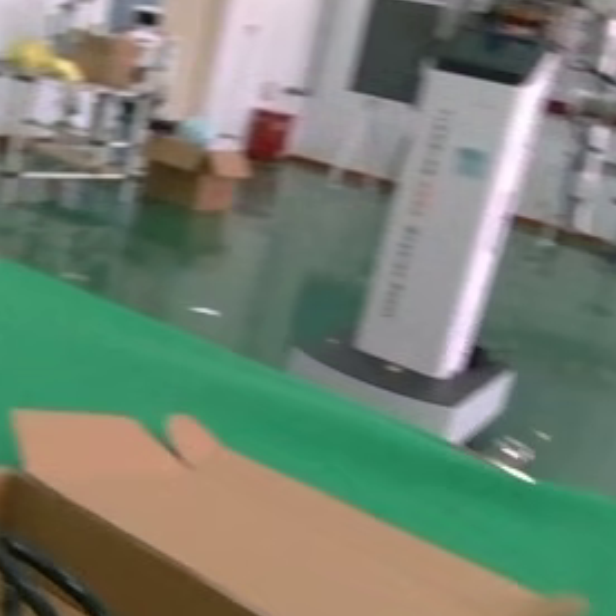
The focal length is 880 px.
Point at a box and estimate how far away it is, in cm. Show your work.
Pixel: (190, 177)
Edges: (148, 166), (239, 186)
Size in pixels = sqrt((239 - 148)^2 + (186 - 166)^2) = 93 px
Actual size: about 62.0 cm
Distance from the camera = focal length * actual size / size in pixels = 880 * 62.0 / 93 = 586.7 cm
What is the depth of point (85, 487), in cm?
46.8
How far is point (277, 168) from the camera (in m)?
7.360
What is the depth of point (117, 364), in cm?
76.4
